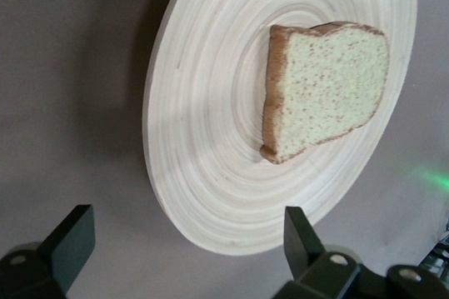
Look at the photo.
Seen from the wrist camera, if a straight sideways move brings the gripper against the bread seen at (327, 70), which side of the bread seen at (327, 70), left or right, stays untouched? Right
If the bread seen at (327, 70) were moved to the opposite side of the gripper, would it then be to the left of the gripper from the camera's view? Yes
